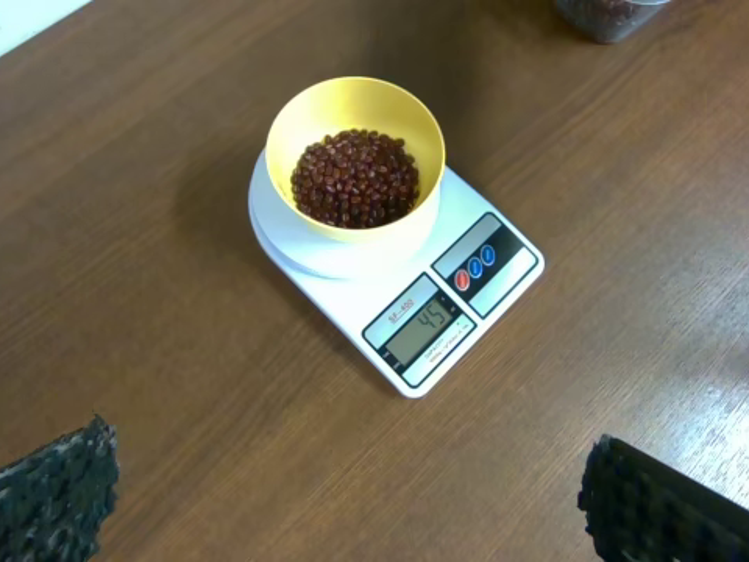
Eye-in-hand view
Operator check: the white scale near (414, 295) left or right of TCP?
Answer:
right
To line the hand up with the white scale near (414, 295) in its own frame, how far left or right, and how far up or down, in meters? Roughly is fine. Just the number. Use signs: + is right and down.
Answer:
(0.04, 0.10)
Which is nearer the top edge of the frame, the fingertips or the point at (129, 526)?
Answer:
the fingertips
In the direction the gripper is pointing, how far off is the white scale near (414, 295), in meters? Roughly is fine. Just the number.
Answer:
0.26
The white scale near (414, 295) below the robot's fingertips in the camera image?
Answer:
no
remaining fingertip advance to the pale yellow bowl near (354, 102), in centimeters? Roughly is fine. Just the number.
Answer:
32
